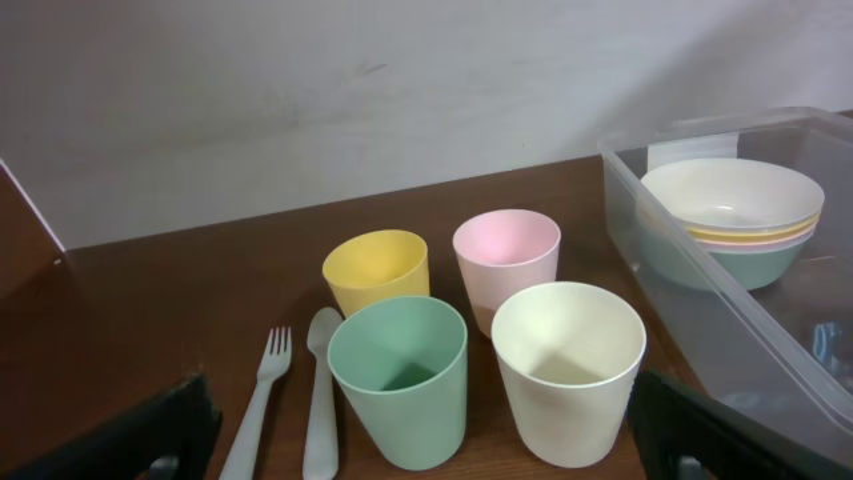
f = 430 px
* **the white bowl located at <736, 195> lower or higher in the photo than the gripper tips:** higher
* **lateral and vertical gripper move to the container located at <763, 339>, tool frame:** 15.0 cm to the right; 5.1 cm down
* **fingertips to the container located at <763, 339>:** 17.8 cm
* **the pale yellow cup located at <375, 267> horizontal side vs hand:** left
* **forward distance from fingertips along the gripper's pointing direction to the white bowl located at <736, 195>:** 27.9 cm
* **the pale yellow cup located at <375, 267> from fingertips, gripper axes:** 4.3 cm to the left; 10.2 cm down; 23.7 cm forward
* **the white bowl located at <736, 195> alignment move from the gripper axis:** 26.5 cm to the right; 5.4 cm down
